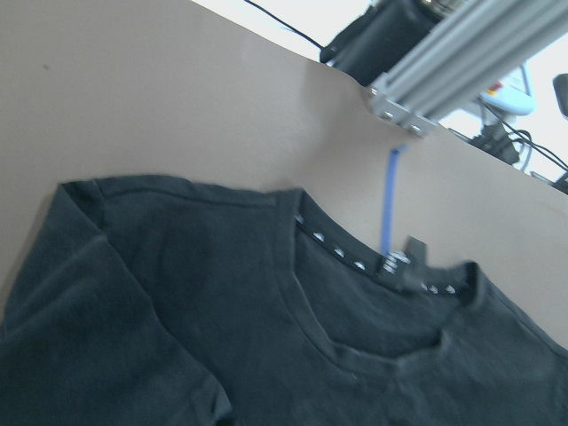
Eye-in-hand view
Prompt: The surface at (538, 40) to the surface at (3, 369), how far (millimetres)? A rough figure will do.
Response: Approximately 383 millimeters.

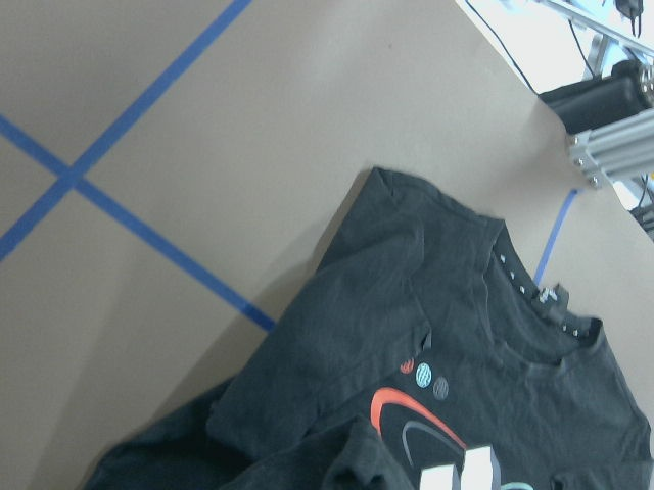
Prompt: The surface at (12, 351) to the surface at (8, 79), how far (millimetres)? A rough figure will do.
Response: Approximately 169 millimeters.

